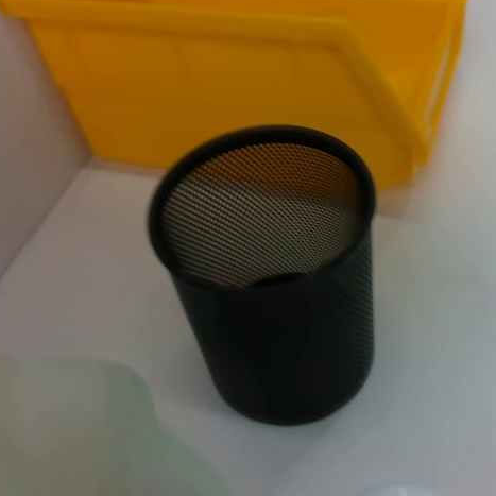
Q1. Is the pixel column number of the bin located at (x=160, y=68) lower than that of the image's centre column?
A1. yes

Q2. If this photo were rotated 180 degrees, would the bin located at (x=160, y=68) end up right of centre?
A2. yes

